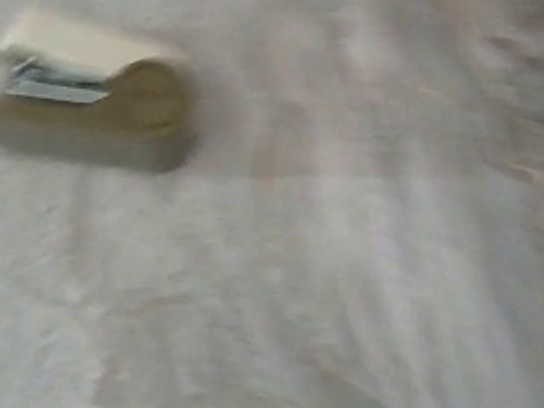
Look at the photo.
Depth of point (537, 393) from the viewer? 0.232 meters
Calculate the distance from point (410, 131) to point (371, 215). 0.031 meters
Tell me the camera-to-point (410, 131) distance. 0.248 meters
